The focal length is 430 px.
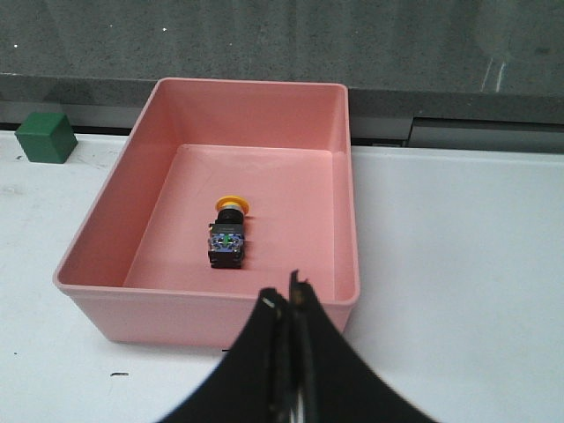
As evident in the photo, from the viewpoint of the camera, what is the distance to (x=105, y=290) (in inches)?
13.08

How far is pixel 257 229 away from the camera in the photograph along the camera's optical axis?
0.50 metres

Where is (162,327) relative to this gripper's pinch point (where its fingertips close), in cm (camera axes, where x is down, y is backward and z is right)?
(7.7, -25.9, -10.4)

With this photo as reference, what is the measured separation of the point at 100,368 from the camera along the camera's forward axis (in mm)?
393

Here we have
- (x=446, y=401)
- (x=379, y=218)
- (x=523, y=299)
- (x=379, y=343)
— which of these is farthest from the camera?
(x=379, y=218)

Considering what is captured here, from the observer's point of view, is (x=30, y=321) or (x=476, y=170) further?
(x=476, y=170)

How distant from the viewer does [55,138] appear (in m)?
0.57

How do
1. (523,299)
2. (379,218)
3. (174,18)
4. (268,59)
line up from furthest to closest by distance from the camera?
(174,18), (268,59), (379,218), (523,299)

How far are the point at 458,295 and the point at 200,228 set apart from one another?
28.8 centimetres

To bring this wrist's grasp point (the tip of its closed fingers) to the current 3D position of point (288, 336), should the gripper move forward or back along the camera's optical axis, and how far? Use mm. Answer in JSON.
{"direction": "back", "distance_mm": 24}

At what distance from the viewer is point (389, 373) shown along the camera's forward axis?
389 mm

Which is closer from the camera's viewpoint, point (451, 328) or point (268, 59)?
point (451, 328)

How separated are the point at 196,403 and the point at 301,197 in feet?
1.57

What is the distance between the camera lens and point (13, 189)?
0.56m

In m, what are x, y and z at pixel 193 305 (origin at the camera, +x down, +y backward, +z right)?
(0.082, -0.342, -0.068)

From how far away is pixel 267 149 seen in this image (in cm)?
60.7

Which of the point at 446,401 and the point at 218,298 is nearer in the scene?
the point at 218,298

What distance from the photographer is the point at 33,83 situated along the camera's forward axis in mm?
579

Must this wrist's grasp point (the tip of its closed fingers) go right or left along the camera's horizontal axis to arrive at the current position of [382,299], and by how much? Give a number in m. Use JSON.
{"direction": "right", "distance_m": 0.102}

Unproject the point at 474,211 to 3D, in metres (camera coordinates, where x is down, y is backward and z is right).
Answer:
(0.012, -0.529, 0.237)

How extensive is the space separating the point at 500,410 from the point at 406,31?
1.742 ft

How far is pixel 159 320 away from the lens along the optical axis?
36.5 centimetres

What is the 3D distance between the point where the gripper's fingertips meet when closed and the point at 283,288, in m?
0.34

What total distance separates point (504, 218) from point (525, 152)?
14.9cm

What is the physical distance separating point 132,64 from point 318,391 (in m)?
0.60

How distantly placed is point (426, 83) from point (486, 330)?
1.019ft

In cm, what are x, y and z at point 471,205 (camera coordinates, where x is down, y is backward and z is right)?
(0.6, -53.5, 23.6)
